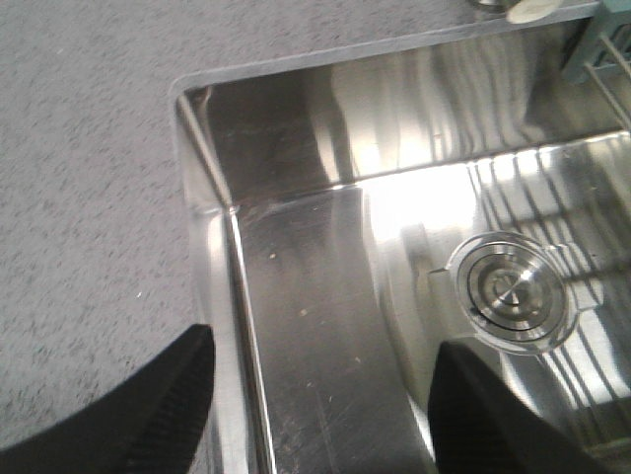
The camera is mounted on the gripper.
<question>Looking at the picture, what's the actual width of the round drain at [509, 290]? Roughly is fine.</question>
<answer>5 inches</answer>
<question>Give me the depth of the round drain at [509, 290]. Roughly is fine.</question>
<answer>21 inches</answer>
